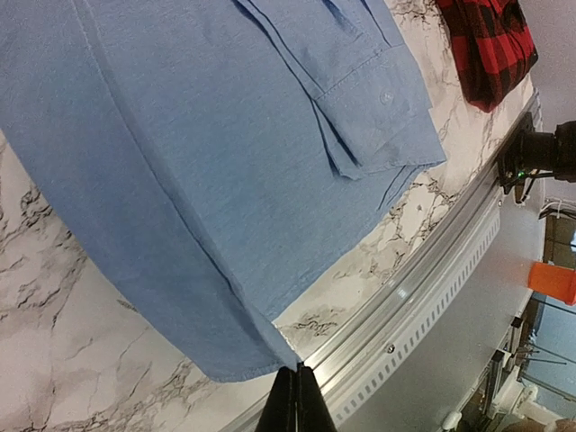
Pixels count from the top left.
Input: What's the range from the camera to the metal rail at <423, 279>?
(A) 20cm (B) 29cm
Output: (B)
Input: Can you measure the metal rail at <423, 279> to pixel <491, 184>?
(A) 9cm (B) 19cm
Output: (B)
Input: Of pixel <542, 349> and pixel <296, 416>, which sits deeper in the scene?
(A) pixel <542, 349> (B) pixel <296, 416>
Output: (A)
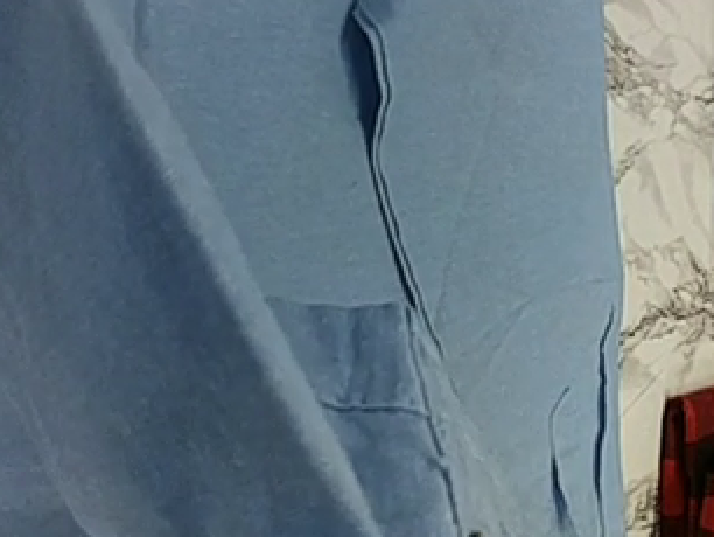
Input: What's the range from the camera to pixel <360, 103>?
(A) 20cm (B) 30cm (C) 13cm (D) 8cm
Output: (B)
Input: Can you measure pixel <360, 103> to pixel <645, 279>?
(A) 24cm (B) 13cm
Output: (A)
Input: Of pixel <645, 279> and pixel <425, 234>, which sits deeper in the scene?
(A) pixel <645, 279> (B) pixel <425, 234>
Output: (A)
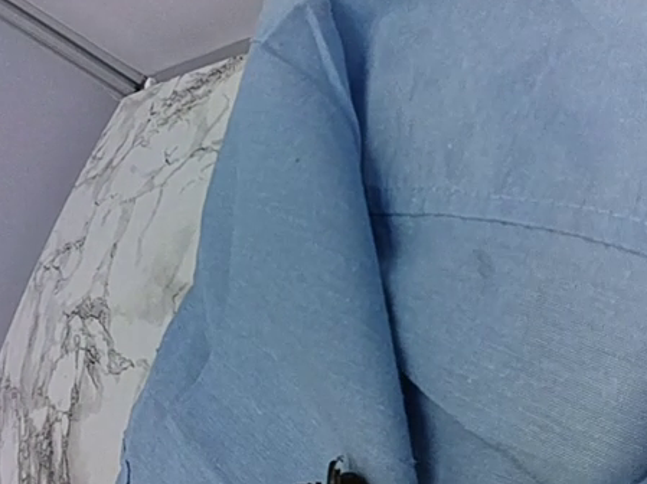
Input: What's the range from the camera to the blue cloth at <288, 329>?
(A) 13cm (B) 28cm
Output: (A)
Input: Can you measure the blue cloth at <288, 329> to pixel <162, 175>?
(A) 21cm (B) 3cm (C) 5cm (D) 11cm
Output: (A)
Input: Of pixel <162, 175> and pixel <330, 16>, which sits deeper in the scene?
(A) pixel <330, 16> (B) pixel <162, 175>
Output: (B)
